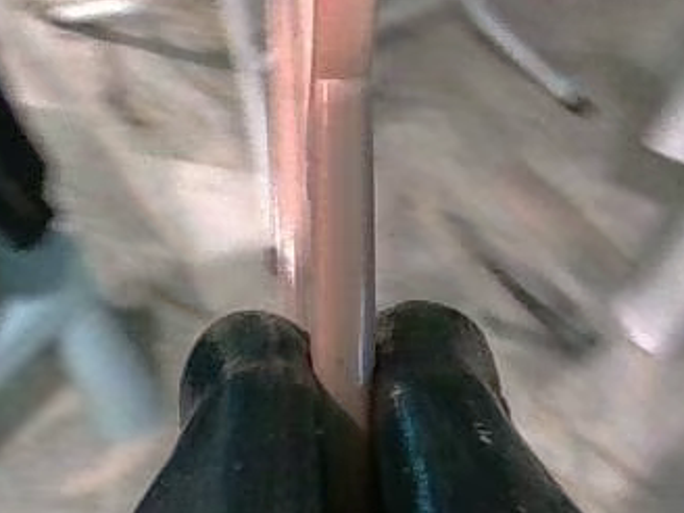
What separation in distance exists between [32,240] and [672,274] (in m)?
0.693

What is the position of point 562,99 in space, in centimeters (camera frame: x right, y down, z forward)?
(30.3, -21.8, 121.7)

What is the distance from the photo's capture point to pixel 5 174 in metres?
0.449

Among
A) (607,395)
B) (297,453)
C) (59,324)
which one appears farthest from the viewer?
(607,395)

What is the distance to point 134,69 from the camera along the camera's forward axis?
121.2 centimetres

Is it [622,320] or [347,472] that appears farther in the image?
[622,320]

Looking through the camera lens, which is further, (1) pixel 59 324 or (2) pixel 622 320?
(2) pixel 622 320

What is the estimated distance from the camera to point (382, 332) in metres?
0.086

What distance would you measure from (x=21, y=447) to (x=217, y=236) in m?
0.344

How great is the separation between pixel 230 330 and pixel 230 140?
3.544 feet

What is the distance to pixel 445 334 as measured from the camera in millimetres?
85

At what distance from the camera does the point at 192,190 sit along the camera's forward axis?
1.082 m

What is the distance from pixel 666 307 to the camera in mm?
945

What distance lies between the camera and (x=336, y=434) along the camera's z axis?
8.0 centimetres

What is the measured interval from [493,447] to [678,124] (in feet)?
2.567

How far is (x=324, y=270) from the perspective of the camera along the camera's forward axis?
81 mm

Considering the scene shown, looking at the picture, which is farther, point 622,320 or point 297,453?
point 622,320

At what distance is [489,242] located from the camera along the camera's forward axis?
1.069 m

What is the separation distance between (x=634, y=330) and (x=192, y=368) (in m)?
0.967

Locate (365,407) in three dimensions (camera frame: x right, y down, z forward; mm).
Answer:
(2, 14, 80)

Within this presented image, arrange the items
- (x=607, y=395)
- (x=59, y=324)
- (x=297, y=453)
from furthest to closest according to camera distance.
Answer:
(x=607, y=395)
(x=59, y=324)
(x=297, y=453)

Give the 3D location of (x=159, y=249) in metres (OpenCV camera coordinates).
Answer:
(-0.225, -0.009, 1.022)

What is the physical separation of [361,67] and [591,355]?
951 millimetres
